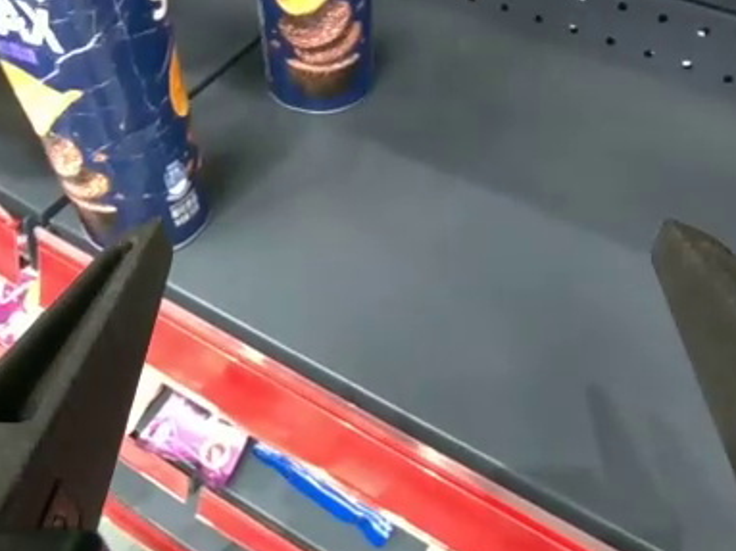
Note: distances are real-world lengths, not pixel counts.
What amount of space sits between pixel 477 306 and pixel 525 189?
84 mm

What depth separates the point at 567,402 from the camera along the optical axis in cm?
26.7

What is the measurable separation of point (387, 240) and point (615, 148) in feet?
0.497

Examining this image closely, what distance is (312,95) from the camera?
1.202 feet

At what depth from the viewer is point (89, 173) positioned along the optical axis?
0.251 meters

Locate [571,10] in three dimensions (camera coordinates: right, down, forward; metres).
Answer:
(0.131, -0.170, 0.405)

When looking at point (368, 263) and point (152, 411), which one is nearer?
point (368, 263)

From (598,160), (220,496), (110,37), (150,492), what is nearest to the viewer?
(110,37)

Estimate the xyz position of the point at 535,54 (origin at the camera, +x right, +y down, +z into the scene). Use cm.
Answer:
(11.1, -14.6, 41.7)

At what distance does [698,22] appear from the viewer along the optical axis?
0.374m

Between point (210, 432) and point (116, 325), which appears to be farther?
point (210, 432)

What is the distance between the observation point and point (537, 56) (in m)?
0.415

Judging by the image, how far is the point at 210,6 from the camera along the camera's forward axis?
1.468ft

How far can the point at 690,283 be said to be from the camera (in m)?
0.111

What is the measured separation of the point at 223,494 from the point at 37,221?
41.1cm

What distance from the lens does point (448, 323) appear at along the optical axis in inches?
11.41

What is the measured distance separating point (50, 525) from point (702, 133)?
39.8cm

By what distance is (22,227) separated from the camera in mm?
325

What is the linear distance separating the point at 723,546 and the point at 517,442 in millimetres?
80

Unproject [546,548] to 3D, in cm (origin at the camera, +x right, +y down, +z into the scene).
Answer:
(6.7, 10.2, 23.8)

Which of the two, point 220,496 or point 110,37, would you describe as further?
point 220,496

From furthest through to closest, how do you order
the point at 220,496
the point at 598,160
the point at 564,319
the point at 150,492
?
1. the point at 150,492
2. the point at 220,496
3. the point at 598,160
4. the point at 564,319

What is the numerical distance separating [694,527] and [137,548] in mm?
991
